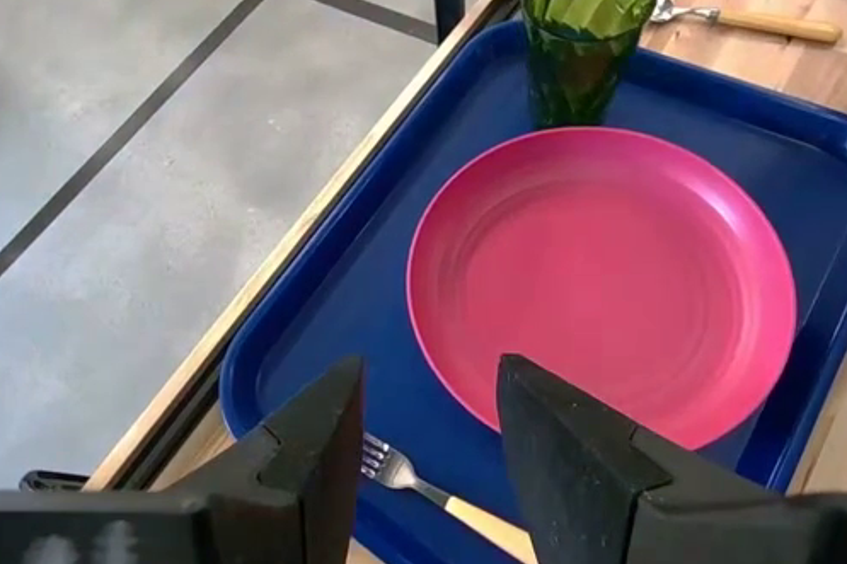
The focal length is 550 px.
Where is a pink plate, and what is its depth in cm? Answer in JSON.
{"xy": [600, 263], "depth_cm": 41.0}
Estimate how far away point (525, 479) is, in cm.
9.1
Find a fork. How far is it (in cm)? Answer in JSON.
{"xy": [386, 462], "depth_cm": 37.8}
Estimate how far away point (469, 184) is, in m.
0.431
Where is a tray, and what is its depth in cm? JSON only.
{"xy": [810, 161], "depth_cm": 42.7}
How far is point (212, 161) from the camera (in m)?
1.650
